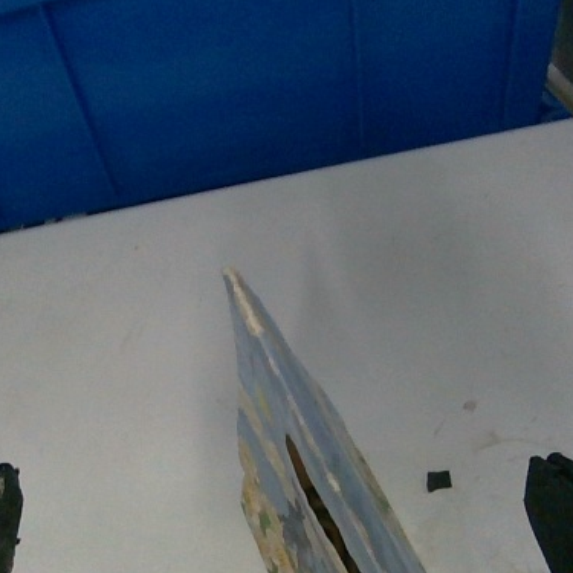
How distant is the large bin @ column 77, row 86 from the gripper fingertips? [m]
0.389 metres.
